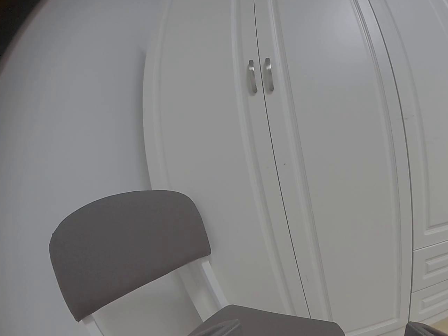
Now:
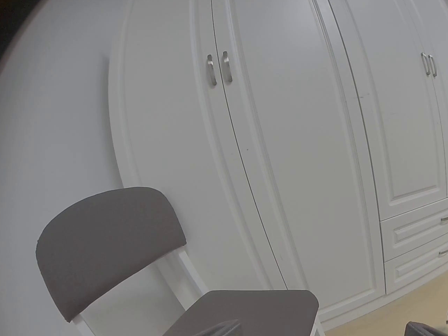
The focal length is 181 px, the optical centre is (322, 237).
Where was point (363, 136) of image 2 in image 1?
[405, 160]
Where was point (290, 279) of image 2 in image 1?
[313, 302]
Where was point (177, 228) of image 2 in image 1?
[202, 236]
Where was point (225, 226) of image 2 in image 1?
[253, 241]
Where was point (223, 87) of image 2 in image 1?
[264, 96]
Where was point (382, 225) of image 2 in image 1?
[414, 254]
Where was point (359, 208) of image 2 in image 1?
[393, 236]
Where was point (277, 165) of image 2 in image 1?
[314, 183]
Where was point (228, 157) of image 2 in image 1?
[263, 170]
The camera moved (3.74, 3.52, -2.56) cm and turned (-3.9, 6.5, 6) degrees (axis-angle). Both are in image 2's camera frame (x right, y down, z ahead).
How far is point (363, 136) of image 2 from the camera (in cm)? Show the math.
Same point in image 1: (405, 160)
Lens distortion: too large to triangulate
Depth ≈ 54.1 cm
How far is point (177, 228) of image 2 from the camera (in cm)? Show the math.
Same point in image 1: (202, 236)
Lens distortion: too large to triangulate
Depth ≈ 42.7 cm
